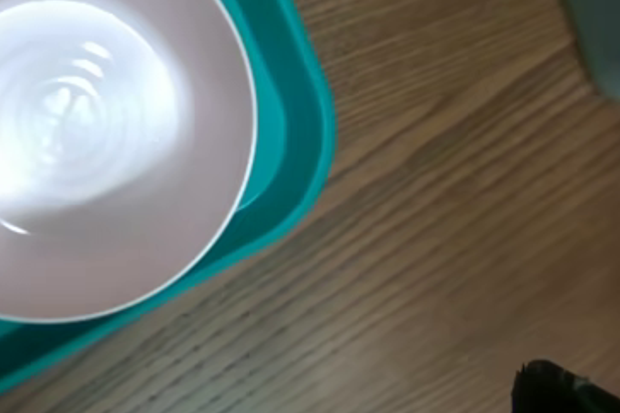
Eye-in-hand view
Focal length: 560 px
> Which direction, left or right, aligns the end effector with the bowl located at [38, 106]?
Confirmed: left.
> Along the approach direction, how far must the gripper still advance to reach the bowl located at [38, 106]? I need it in m.
Something like 0.117 meters.
> My hand camera: how far up or down to the bowl located at [38, 106] from my aim? I need it in m.
Around 0.011 meters up, I think.
